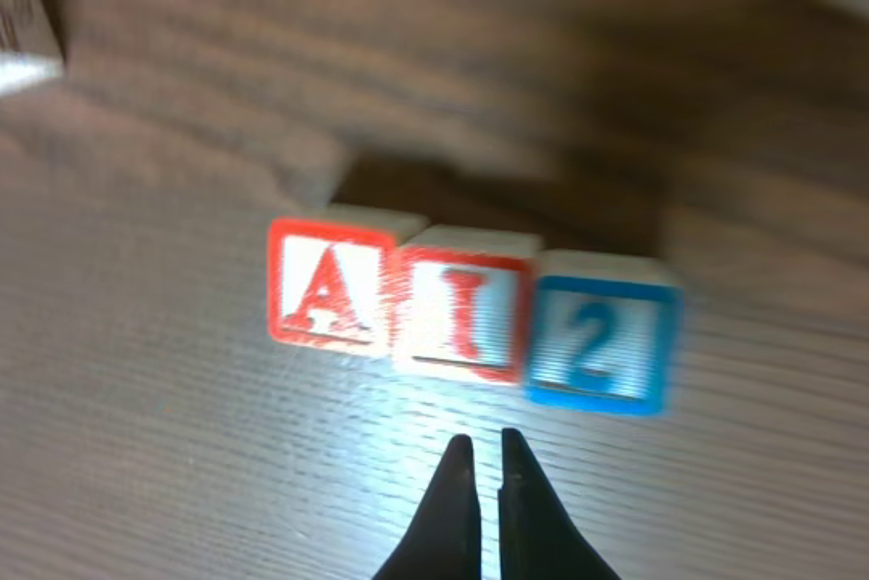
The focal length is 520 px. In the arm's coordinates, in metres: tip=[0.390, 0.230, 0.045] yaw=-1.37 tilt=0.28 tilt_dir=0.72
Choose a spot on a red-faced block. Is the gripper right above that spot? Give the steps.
Red-faced block: at (465, 276)
Spot straight below the gripper: (502, 374)
Gap right in the picture ≈ -0.004 m
Gap up in the picture ≈ 0.034 m
Picture right, in the arm's axes = (cos(yaw), sin(yaw)) = (cos(-1.37), sin(-1.37)) = (0.199, -0.980)
Picture up, in the arm's axes = (-sin(yaw), cos(yaw)) = (0.980, 0.199)
Move = gap right × picture right + gap up × picture up = -0.004 × (0.199, -0.980) + 0.034 × (0.980, 0.199) = (0.033, 0.011) m
Target = tip + move = (0.390, 0.230) + (0.033, 0.011) = (0.423, 0.241) m
Length of the move = √(0.033² + 0.011²) = 0.035 m
Lined up (within 0.02 m)? 0.035 ≥ 0.02, so no
